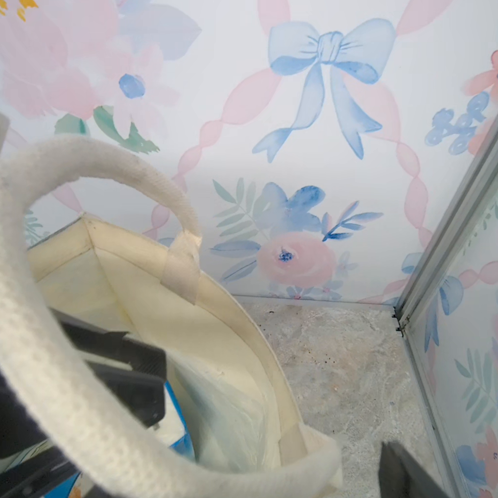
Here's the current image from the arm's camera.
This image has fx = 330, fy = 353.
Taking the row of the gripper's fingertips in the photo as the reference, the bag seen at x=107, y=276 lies above it.
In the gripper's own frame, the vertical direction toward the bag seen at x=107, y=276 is down.
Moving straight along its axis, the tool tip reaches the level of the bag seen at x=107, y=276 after 21.5 centimetres.
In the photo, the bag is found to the left of the gripper.
